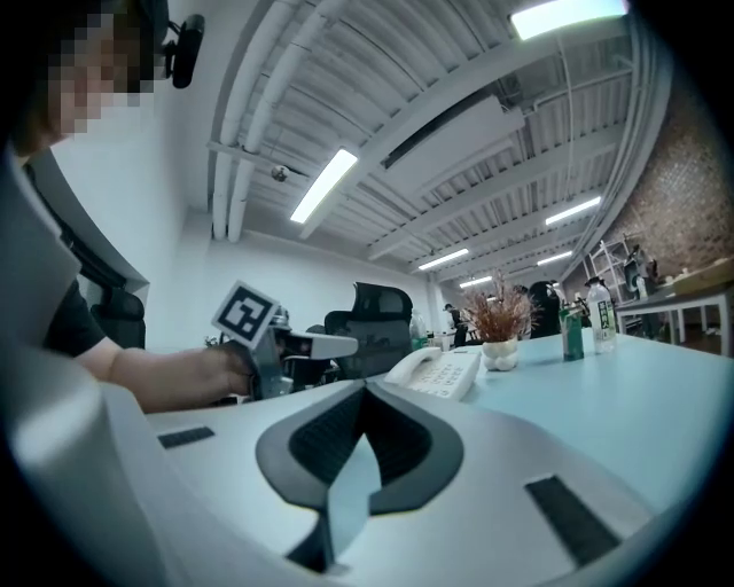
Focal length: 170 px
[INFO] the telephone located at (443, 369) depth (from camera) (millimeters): 342
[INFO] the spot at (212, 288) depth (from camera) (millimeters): 2127
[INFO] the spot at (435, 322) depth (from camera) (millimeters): 4752
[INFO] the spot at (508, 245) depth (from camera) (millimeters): 4231
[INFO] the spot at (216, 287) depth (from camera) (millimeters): 2159
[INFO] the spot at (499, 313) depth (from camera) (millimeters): 402
